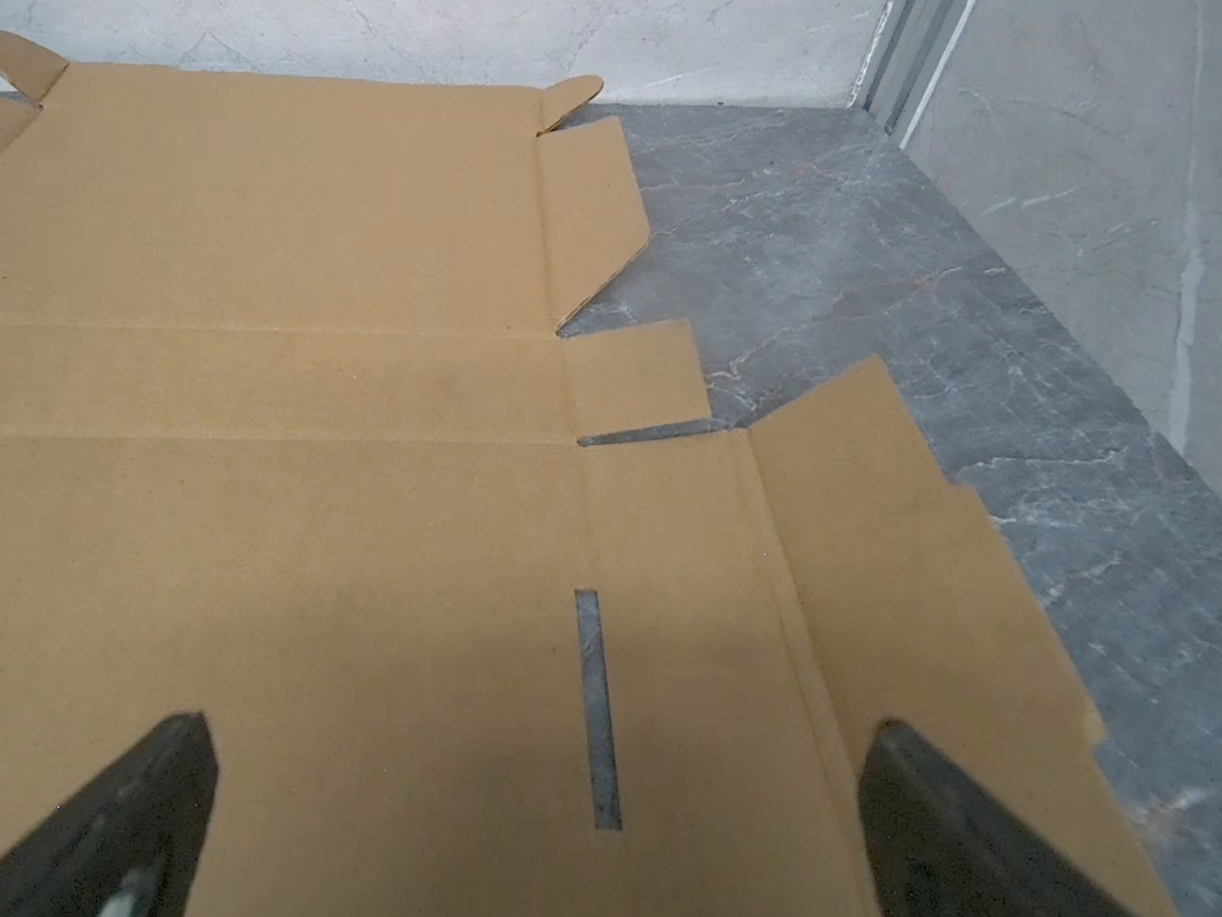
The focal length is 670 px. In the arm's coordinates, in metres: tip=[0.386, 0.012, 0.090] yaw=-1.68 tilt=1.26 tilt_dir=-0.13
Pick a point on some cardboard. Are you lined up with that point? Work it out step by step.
Cardboard: at (158, 451)
Going straight down, the gripper lands at: (501, 881)
Offset right in the image ~ -0.117 m
Offset up in the image ~ 0.110 m
Image right, in the arm's axes = (cos(yaw), sin(yaw)) = (cos(-1.68), sin(-1.68)) = (-0.109, -0.994)
Image up, in the arm's axes = (-sin(yaw), cos(yaw)) = (0.994, -0.109)
Move = offset right * image right + offset up * image up = -0.117 * (-0.109, -0.994) + 0.110 * (0.994, -0.109) = (0.122, 0.104) m
Goal = tip + move = (0.386, 0.012) + (0.122, 0.104) = (0.508, 0.116) m
Distance to move = sqrt(0.122**2 + 0.104**2) = 0.160 m
Lined up (within 0.02 m)? 0.160 >= 0.02, so no
